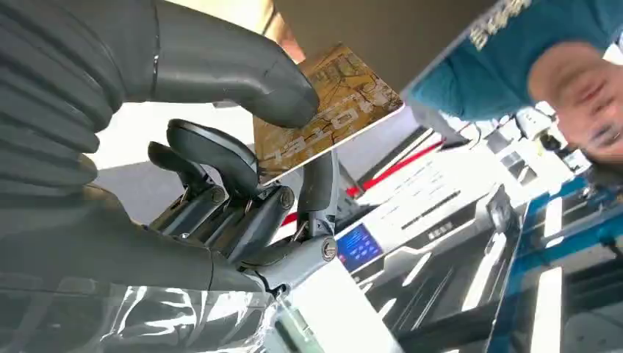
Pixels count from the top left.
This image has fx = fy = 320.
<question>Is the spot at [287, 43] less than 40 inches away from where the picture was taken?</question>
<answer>yes</answer>
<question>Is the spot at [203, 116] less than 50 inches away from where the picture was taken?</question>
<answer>yes</answer>
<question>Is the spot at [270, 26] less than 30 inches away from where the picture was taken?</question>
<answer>yes</answer>
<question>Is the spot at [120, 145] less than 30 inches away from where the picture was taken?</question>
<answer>yes</answer>
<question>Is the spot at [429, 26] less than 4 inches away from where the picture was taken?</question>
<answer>no</answer>
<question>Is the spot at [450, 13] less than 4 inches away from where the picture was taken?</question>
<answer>no</answer>
